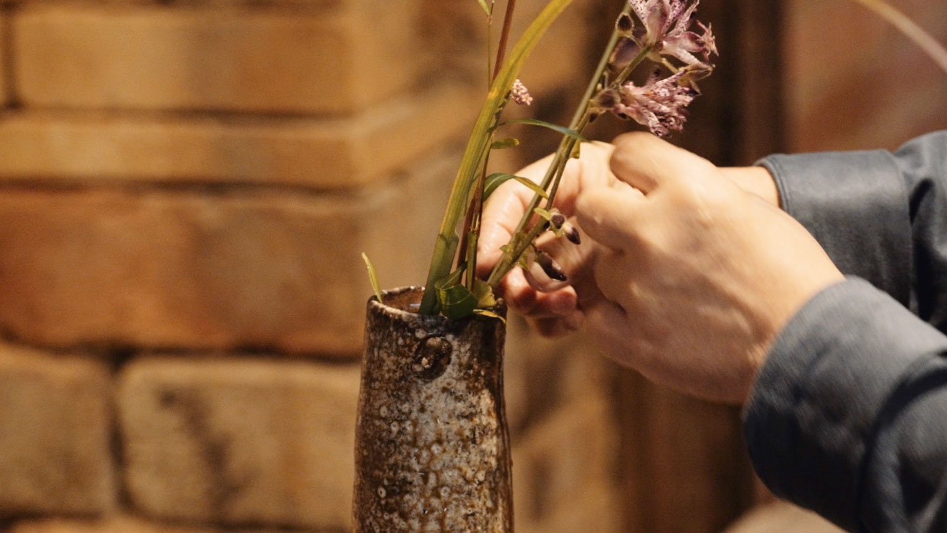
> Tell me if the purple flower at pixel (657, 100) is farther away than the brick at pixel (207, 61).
No.
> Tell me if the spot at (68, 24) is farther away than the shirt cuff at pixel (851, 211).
Yes.
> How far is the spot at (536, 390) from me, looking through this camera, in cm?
145.4 centimetres.
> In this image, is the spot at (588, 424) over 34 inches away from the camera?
Yes.
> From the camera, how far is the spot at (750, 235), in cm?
71.3 centimetres.
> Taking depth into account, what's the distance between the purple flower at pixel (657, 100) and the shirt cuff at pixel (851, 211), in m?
0.184 metres.
